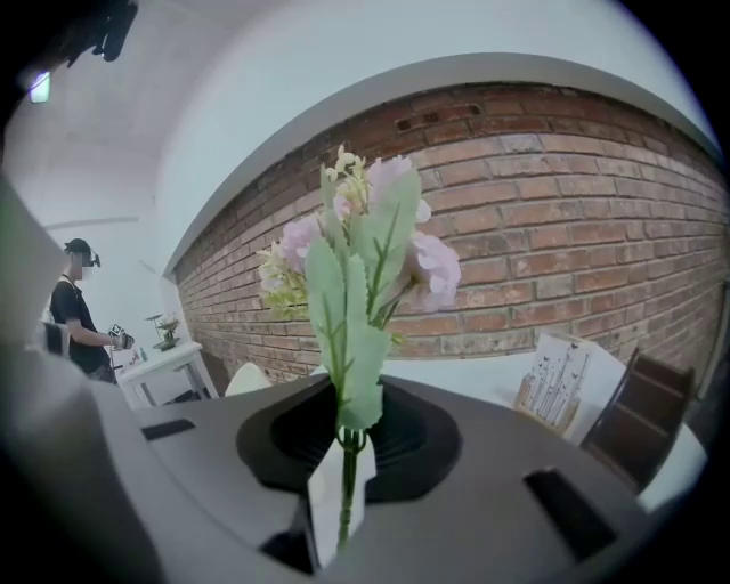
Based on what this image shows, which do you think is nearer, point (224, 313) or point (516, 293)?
point (516, 293)

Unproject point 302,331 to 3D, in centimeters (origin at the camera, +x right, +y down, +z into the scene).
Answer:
(-19.6, 14.6, 59.9)

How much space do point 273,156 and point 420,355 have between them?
2.415 feet

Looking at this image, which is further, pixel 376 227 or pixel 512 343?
pixel 512 343

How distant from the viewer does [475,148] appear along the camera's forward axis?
287 mm

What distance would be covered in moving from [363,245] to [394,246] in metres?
0.01

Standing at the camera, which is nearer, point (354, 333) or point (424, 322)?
point (354, 333)

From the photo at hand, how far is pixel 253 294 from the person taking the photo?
686mm

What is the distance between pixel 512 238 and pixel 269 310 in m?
0.81

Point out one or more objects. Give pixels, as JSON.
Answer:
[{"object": "stem", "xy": [348, 463]}]

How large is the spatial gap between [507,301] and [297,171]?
0.70 m

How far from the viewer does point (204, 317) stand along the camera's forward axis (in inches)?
40.65

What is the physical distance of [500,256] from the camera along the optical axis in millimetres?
318

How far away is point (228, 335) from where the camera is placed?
891 mm

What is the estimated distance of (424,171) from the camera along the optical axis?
1.141 feet

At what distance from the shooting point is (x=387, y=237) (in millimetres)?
80

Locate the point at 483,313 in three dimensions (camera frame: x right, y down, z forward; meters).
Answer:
(0.298, 0.053, 0.354)

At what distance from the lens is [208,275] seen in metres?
0.88
